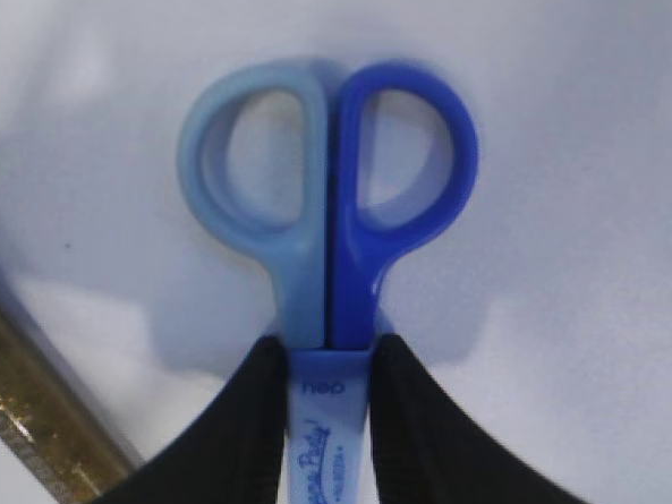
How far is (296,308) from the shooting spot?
106 millimetres

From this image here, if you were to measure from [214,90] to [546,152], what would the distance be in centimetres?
6.1

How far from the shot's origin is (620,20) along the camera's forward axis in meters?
0.094

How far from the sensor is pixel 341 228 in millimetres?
101

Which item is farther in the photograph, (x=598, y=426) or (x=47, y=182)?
(x=598, y=426)

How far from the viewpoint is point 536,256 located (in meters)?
0.111

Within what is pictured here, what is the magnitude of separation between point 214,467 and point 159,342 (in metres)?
0.049

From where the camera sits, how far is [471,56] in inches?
3.74

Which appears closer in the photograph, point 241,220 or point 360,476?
point 241,220

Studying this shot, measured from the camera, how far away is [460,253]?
0.110 meters

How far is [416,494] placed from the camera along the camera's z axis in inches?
2.95

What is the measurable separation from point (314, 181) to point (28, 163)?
0.052m

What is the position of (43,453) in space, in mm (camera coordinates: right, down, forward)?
(-58, 40, 111)

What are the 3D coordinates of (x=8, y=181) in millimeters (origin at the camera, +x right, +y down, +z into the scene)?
(-60, -13, 102)

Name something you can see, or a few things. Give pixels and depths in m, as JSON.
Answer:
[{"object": "scissors", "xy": [328, 245], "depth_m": 0.104}]

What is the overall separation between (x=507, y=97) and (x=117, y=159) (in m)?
0.071

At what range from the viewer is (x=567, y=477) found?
0.135 m
